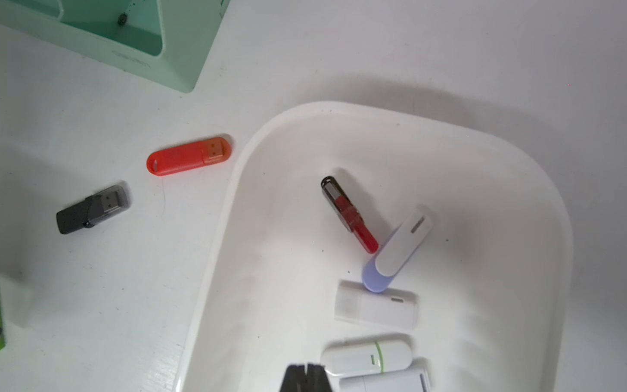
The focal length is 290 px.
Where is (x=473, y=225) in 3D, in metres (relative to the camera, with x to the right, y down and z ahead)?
(0.107, 0.019, 0.201)

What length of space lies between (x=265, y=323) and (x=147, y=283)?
9.2 cm

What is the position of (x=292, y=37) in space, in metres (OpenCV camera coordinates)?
(-0.017, -0.112, 0.230)

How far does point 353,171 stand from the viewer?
0.21m

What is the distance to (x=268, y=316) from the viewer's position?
0.637 ft

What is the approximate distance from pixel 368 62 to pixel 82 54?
23.1 cm

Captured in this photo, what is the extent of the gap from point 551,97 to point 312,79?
166 millimetres

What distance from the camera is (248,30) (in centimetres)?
23.2

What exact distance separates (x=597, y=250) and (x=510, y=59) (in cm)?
13.3

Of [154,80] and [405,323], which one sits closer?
[405,323]

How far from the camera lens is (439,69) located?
22.1 centimetres

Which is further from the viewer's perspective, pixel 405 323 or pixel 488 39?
pixel 488 39

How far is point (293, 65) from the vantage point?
0.740 feet

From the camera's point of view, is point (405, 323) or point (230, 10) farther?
point (230, 10)

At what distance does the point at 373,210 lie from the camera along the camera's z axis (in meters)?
0.20

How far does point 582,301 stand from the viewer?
0.19 meters

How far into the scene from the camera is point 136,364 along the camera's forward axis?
19.3cm

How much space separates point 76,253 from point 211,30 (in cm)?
19.0

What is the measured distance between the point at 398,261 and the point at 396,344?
0.166ft

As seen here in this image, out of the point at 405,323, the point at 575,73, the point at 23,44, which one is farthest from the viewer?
the point at 23,44

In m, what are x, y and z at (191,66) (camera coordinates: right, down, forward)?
(-0.091, -0.089, 0.217)

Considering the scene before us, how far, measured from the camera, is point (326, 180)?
7.90 inches

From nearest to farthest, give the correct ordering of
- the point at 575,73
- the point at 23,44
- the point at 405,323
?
the point at 405,323
the point at 575,73
the point at 23,44
